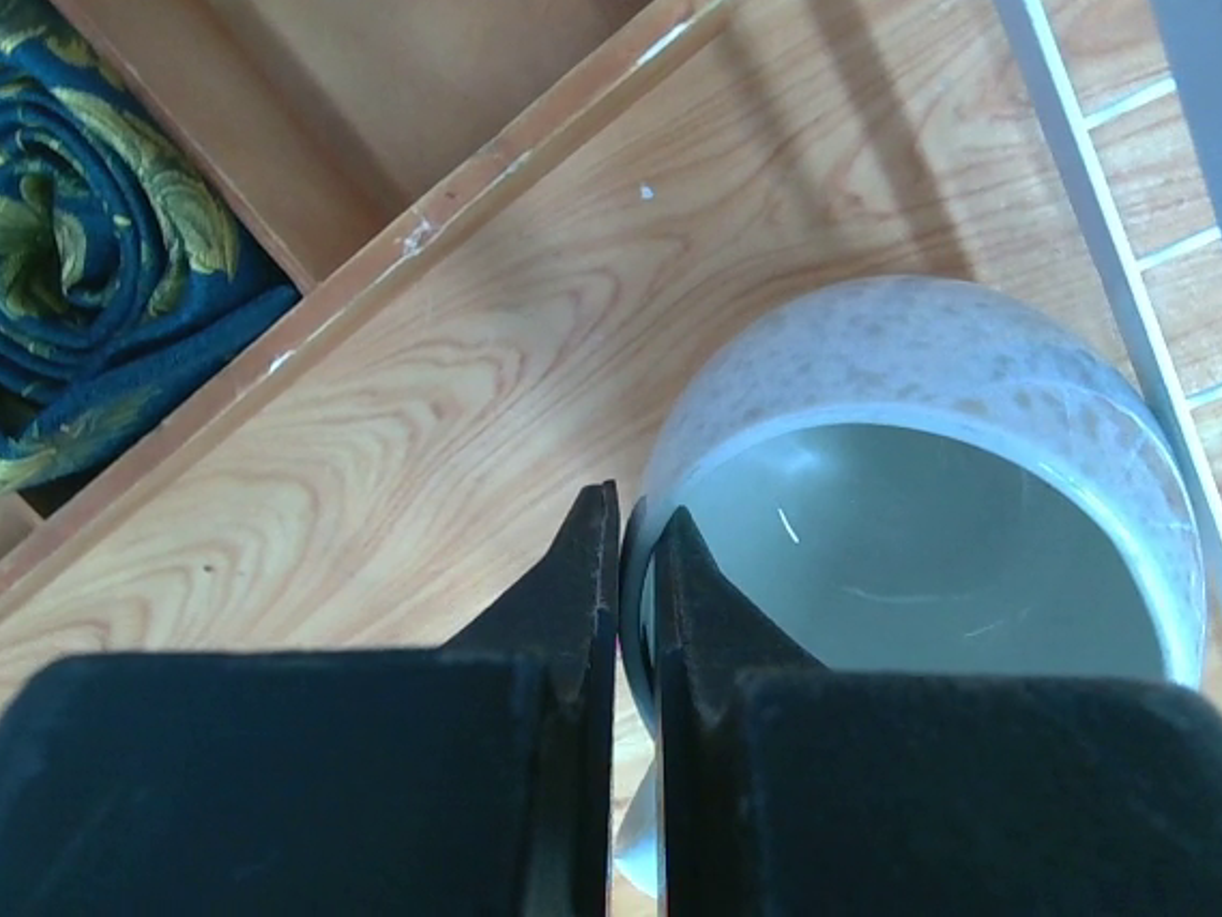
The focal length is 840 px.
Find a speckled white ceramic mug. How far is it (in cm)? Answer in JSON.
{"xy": [911, 464], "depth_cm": 16.4}
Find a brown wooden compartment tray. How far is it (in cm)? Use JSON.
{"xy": [370, 59], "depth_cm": 18.0}
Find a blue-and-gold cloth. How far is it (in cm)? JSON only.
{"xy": [104, 282], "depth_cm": 17.2}
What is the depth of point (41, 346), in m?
0.171
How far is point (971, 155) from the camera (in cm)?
17.7
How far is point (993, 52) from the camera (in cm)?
17.0
